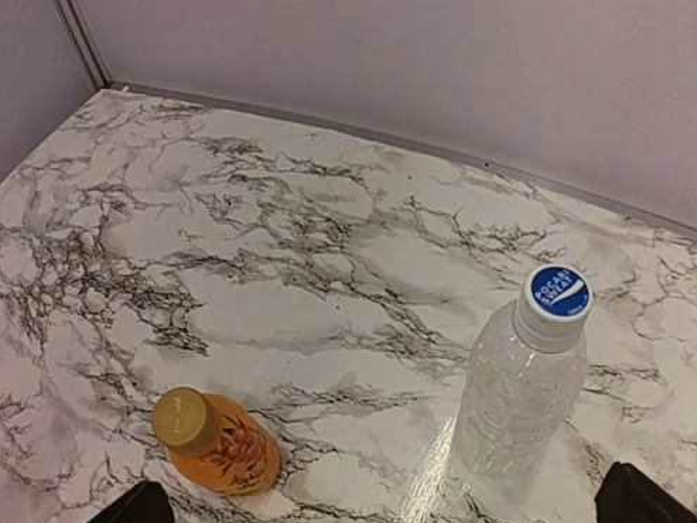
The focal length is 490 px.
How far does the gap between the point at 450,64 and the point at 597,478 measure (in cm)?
41.9

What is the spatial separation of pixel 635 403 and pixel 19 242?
2.434 ft

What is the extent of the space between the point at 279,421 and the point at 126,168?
1.422ft

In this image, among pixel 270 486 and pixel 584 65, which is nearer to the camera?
pixel 270 486

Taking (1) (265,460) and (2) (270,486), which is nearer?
(1) (265,460)

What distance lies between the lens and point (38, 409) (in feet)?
1.347

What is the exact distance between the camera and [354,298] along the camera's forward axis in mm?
448

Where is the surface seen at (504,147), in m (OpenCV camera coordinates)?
(0.177, -0.131, 0.530)

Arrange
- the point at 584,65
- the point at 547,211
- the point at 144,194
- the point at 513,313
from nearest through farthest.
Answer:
the point at 513,313 → the point at 584,65 → the point at 547,211 → the point at 144,194

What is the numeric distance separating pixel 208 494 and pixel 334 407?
12.6 cm

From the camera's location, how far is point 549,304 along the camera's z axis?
178 mm

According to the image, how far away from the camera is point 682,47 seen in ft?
1.087

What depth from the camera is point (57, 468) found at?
1.217 feet

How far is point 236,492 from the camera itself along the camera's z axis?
0.311 metres

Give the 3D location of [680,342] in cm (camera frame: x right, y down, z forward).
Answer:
(30.4, 7.4, 37.1)

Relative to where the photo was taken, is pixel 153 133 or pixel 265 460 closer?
pixel 265 460

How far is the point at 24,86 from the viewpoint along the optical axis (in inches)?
27.38

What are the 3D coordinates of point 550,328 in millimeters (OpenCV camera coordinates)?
(79, 26, 179)

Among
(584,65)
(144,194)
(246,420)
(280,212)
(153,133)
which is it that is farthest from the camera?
(153,133)

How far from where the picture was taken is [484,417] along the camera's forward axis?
0.250m

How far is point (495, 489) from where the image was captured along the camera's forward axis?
1.069 feet

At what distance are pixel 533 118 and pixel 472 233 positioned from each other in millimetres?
145

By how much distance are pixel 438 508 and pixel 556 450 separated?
102mm
